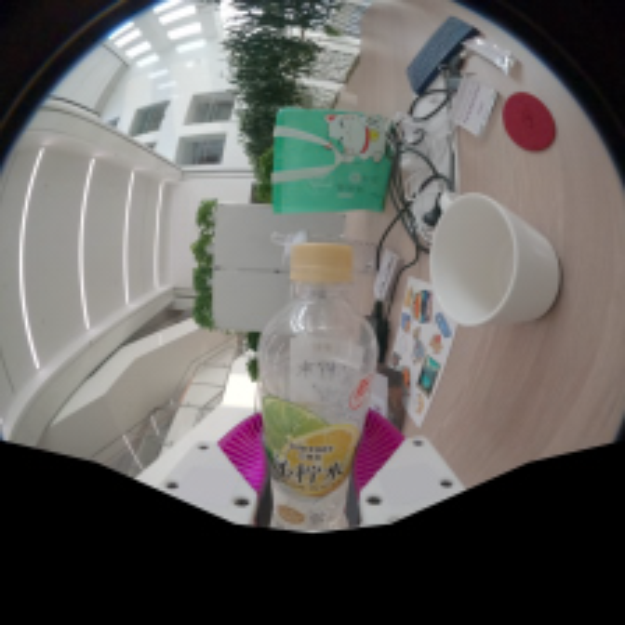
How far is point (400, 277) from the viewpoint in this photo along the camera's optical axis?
42.6 centimetres

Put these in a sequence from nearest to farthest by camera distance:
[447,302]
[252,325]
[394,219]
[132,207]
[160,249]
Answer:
1. [447,302]
2. [394,219]
3. [252,325]
4. [132,207]
5. [160,249]

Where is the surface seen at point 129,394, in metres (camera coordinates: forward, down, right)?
(3.970, 1.838, -4.026)

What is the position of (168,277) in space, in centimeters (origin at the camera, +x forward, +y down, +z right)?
(751.6, -119.0, -509.3)

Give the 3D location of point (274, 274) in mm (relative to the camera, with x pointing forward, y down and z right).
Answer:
(2926, -443, -461)

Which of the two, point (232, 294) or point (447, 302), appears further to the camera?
point (232, 294)

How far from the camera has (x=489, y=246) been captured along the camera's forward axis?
0.518ft

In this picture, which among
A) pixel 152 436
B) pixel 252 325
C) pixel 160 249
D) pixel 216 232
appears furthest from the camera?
pixel 160 249

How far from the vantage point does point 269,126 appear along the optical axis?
10.373ft

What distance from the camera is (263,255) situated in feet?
9.316

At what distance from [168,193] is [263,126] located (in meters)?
5.195

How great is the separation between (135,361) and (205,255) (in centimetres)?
352.8

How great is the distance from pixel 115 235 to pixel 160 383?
161.01 inches

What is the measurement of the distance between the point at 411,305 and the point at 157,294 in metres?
8.419

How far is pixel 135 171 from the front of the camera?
15.075 ft

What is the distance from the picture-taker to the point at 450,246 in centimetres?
16.3

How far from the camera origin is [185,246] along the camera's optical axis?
7170 mm

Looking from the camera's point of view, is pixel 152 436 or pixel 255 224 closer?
pixel 255 224

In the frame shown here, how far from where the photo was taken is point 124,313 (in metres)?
5.225

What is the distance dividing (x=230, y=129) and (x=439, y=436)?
8212mm

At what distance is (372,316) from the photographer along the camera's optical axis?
49.8 cm

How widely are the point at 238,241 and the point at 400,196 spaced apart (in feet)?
8.685

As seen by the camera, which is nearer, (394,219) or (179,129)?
(394,219)
